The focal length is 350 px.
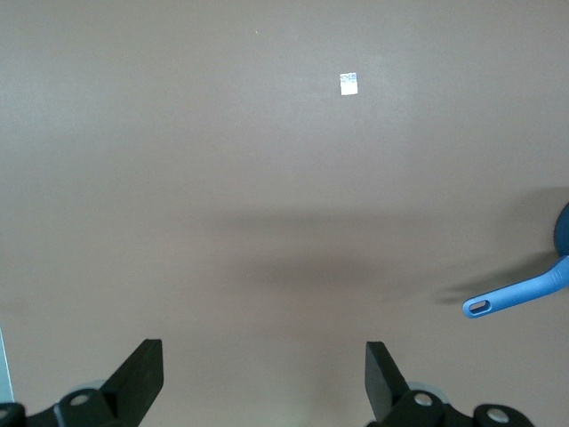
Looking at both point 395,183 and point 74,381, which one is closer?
point 395,183

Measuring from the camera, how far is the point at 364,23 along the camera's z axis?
49.7 cm

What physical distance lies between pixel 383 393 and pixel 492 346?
579 millimetres

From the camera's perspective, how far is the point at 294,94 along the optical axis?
529mm

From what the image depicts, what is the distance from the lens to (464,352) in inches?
23.18

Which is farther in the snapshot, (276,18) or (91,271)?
(91,271)

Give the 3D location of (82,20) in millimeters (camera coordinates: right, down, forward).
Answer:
(-324, -311, 540)

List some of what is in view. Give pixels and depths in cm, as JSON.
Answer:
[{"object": "small white tag", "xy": [348, 83], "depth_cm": 51.7}]

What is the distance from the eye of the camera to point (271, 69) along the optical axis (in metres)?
0.525

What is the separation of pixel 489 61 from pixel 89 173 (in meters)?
0.658

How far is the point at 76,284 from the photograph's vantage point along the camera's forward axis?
0.643 m

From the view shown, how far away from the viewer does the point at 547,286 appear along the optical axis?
0.457 m

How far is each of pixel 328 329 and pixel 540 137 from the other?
1.473 ft

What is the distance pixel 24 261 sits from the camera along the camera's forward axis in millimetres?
644

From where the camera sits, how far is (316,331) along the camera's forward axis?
0.611 metres

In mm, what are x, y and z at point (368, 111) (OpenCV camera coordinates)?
(124, -161, 523)

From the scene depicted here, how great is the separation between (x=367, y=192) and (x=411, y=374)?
0.336 meters

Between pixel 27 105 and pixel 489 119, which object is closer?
pixel 489 119
